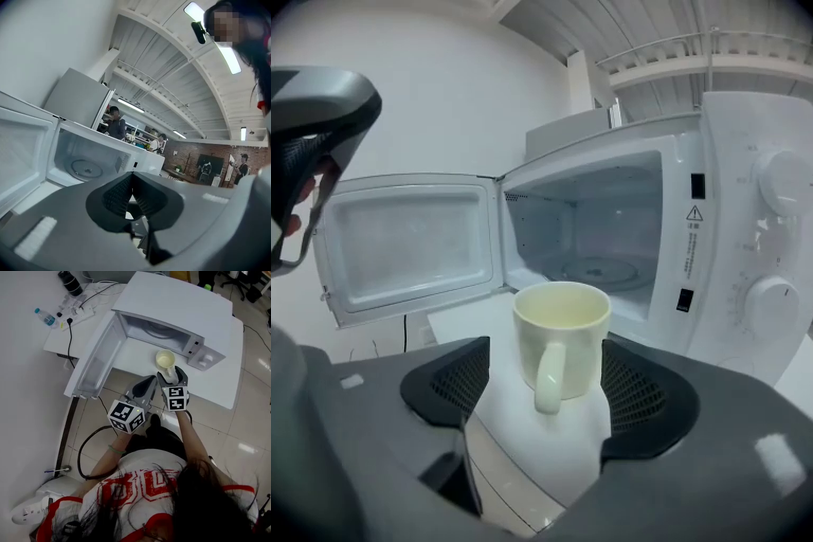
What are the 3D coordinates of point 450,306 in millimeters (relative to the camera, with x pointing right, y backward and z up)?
(-178, -284, -69)

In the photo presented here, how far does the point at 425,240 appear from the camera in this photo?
236 millimetres

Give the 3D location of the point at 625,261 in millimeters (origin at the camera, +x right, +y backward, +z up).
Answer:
(213, -375, 25)

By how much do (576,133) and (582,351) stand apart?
845 mm

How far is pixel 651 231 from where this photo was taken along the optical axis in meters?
0.335

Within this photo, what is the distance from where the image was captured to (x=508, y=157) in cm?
78.6

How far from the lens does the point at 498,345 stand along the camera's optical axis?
19.3 cm

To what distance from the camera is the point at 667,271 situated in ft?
0.406

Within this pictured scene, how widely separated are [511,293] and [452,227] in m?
0.175

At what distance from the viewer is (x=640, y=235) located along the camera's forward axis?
1.177 ft

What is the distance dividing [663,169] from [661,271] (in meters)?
0.093

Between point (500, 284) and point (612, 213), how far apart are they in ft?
1.115

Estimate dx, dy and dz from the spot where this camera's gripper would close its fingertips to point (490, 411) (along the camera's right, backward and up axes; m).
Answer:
(-0.042, -0.005, -0.073)

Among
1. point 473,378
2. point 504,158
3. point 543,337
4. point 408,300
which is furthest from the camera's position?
point 504,158

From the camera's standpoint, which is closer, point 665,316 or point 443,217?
point 665,316

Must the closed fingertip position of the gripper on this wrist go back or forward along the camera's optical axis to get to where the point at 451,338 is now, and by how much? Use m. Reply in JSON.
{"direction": "forward", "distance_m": 0.095}

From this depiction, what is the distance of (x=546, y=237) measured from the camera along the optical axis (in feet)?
1.353

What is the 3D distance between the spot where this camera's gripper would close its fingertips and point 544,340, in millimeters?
14

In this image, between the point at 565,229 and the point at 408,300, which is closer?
the point at 408,300

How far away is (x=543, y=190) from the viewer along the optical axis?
32.5cm

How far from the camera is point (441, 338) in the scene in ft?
0.655

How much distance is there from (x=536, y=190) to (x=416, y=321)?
723 millimetres

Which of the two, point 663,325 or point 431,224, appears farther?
point 431,224

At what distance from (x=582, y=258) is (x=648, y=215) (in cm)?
20.3

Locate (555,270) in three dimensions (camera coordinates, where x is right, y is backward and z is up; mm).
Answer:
(29, -348, 1)

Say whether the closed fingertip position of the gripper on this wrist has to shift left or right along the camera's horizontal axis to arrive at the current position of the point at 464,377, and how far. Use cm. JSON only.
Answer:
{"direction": "left", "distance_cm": 3.5}

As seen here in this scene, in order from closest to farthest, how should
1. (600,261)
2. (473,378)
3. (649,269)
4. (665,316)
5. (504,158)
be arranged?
(473,378), (665,316), (649,269), (600,261), (504,158)
